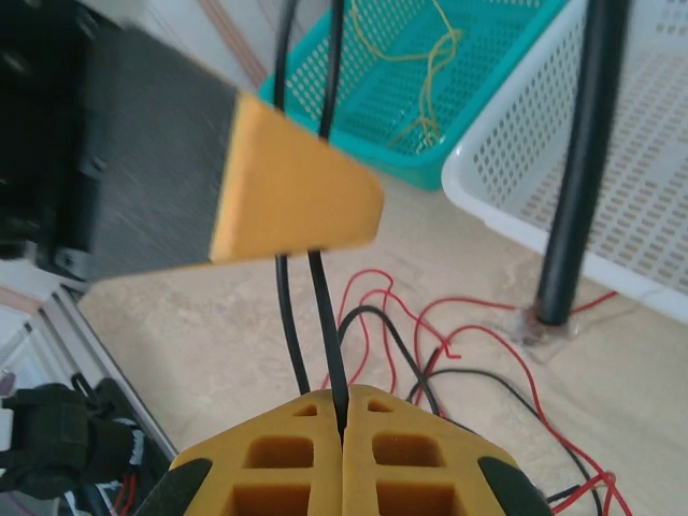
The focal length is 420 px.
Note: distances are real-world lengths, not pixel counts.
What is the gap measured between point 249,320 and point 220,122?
43.5 centimetres

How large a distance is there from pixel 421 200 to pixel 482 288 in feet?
0.417

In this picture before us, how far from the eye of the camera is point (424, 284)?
0.439 m

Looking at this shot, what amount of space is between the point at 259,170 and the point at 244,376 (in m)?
0.421

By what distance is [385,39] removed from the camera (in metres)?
0.594

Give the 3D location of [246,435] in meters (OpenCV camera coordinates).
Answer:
(-0.016, 0.030, 0.071)

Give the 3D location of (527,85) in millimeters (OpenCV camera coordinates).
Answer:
(170, -155, 384)

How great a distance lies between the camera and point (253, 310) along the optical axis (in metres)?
0.505

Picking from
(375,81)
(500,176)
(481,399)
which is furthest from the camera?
(375,81)

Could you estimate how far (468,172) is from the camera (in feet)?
1.217

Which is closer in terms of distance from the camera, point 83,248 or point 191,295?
point 83,248

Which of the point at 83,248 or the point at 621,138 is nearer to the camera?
the point at 83,248

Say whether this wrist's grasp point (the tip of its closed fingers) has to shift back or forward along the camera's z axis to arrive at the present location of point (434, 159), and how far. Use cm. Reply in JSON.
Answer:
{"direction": "forward", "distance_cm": 28.1}

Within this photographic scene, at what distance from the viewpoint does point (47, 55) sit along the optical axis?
0.096m

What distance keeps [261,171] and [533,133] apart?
0.401 metres

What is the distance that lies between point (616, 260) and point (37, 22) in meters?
0.423

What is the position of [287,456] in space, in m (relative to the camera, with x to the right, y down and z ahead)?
(-0.009, 0.035, 0.073)

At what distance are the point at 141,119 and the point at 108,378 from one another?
54.2cm

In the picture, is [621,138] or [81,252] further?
[621,138]

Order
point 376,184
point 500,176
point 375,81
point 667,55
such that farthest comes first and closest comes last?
point 375,81 → point 667,55 → point 500,176 → point 376,184

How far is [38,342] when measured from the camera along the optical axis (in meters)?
0.623

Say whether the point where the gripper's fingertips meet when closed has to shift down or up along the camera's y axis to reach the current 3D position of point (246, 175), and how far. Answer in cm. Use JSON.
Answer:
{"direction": "up", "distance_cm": 5.0}

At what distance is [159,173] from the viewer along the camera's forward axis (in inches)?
3.65

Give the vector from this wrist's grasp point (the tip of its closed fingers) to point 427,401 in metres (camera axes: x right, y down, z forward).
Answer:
(0.078, 0.100, 0.294)

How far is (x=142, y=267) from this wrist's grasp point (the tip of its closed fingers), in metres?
0.056

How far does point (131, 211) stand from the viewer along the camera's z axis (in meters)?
0.096

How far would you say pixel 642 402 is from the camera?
1.076 feet
